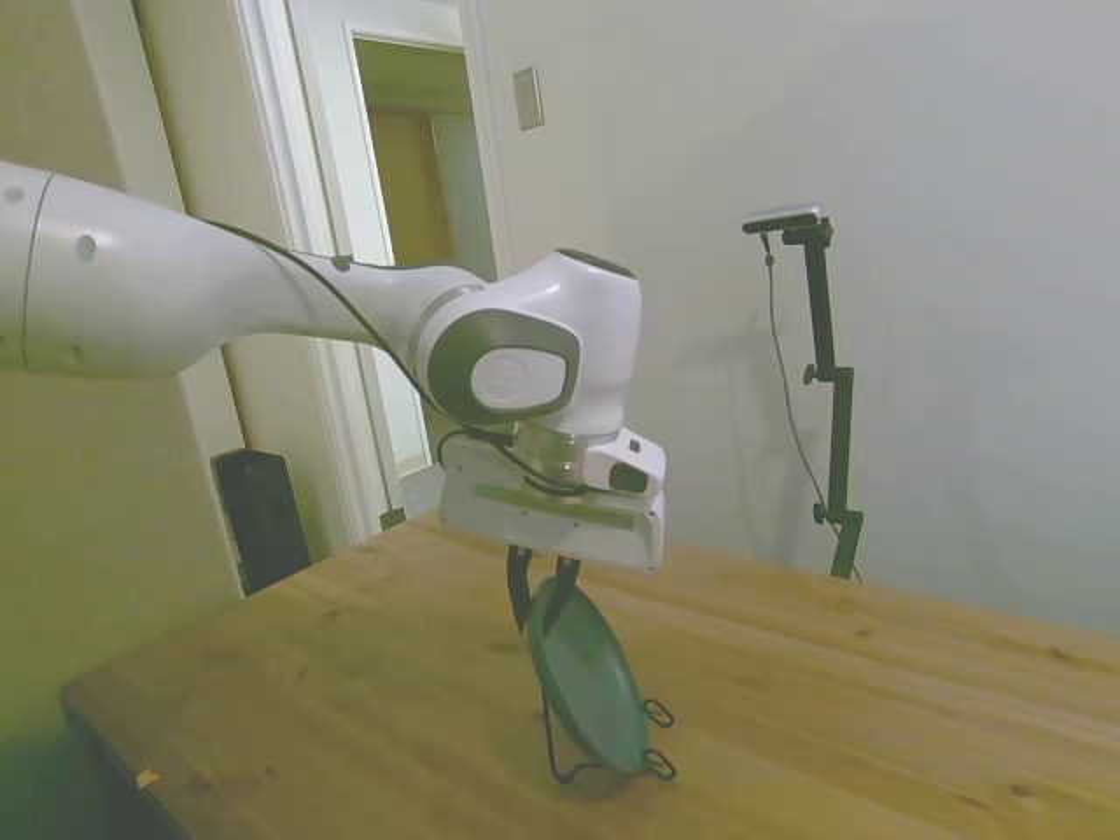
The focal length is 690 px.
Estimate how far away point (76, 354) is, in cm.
36.4
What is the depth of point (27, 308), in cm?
34.2
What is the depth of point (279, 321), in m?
0.506
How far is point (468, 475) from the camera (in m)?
0.592
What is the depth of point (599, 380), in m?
0.522
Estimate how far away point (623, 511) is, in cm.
57.9
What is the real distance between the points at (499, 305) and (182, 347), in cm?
19.6
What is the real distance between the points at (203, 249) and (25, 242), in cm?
8.3
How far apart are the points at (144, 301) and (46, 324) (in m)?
0.045
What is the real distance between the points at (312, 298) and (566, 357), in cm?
19.6
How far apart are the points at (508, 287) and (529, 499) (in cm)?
19.1
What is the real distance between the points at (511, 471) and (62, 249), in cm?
34.2
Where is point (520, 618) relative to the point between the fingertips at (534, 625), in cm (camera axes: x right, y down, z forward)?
-1.2, -1.0, -1.3
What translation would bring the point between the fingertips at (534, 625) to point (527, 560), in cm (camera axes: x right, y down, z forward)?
-0.5, -6.8, -3.5
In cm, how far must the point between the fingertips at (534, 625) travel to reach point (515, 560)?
7.7
